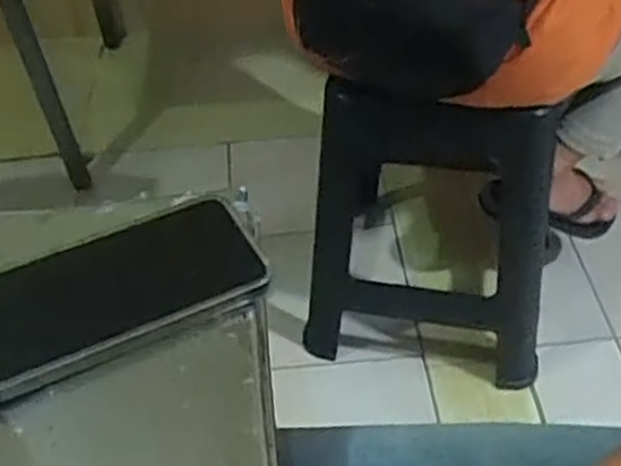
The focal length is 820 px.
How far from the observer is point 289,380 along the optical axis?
125.5 cm

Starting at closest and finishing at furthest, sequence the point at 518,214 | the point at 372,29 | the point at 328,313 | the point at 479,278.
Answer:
the point at 372,29
the point at 518,214
the point at 328,313
the point at 479,278

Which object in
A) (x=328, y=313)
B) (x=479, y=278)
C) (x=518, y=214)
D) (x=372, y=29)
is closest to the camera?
(x=372, y=29)

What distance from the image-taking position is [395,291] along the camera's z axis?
1164 millimetres

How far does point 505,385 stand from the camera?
123.2cm

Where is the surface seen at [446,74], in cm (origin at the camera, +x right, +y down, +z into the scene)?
(14.5, -17.0, 88.5)

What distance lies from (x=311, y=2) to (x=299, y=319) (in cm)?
63.1

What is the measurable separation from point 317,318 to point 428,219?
348 millimetres

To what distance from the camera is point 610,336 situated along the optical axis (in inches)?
52.20

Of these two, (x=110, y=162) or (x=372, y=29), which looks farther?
(x=110, y=162)

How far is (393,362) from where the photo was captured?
1.29 meters

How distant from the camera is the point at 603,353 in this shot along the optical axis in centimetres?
137.1

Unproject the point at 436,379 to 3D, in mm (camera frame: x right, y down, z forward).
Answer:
(191, 224, 1261)

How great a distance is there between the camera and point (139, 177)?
163.7 cm

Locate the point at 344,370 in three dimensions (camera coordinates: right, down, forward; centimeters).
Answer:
(5.3, 21.4, 128.3)

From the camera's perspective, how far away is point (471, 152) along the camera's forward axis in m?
1.04

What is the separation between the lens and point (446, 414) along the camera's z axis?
1260mm

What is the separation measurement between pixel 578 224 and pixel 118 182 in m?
0.86

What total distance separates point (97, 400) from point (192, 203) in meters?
0.14

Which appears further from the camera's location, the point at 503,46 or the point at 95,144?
the point at 95,144

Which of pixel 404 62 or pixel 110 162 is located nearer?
pixel 404 62

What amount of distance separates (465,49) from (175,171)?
3.242 ft

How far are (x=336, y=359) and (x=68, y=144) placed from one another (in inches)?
29.52
